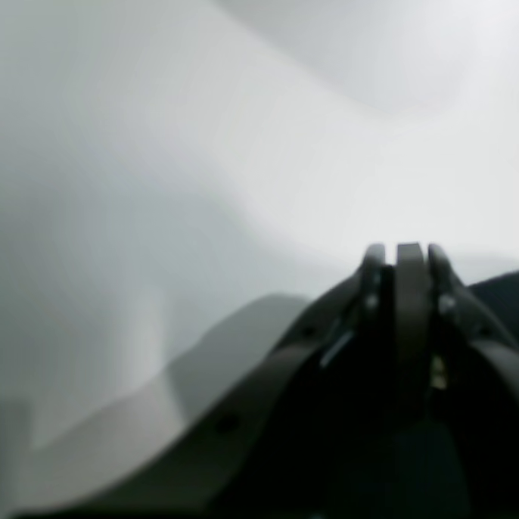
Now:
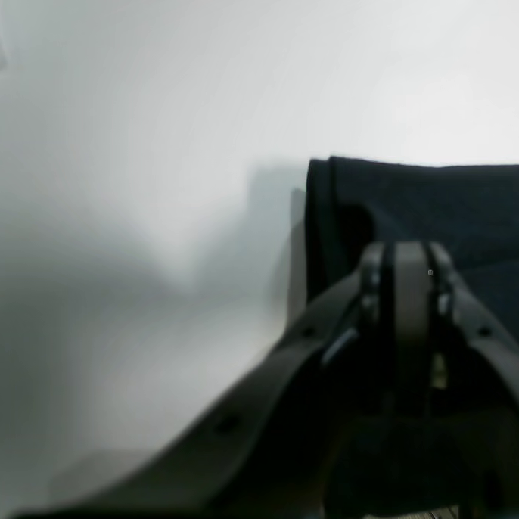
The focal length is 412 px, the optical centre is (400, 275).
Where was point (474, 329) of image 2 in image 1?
on the gripper
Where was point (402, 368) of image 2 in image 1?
on the gripper
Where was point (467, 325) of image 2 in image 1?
on the gripper
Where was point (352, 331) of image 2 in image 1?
on the gripper
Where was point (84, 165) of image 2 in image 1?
out of view
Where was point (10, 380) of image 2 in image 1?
out of view
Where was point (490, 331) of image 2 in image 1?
on the gripper
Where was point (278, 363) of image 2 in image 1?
on the gripper
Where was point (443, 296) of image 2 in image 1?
on the gripper
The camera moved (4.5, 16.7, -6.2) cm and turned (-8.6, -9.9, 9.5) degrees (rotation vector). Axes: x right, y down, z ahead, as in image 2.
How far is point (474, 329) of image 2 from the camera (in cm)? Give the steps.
In image 1: it moves with the camera, so can't triangulate
Depth ≈ 8.8 cm
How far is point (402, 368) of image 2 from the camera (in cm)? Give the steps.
In image 1: it moves with the camera, so can't triangulate
Depth ≈ 10.1 cm
